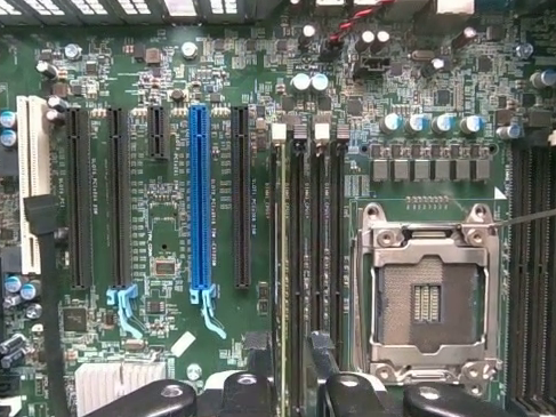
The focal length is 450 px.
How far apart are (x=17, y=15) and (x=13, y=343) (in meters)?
0.163

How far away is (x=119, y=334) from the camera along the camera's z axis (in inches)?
9.12

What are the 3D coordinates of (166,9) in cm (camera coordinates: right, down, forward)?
(-5.3, -9.4, 20.9)

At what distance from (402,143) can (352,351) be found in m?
0.111

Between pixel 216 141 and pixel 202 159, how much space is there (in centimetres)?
1.6

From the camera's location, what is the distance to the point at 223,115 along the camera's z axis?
0.752 feet

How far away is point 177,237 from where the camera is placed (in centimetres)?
23.1

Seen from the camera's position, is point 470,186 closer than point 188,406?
No

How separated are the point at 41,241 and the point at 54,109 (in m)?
0.065

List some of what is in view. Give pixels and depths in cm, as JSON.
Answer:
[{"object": "processor socket", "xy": [427, 299], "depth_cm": 23.8}]

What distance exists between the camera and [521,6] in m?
0.232

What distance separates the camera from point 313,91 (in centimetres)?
23.0

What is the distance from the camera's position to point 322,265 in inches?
9.21

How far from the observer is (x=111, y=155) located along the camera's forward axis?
0.219 m

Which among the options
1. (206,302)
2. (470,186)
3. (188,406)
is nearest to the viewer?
(188,406)

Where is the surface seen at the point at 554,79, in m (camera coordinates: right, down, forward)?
(0.139, -0.065, 0.231)

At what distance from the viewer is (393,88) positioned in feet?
0.767
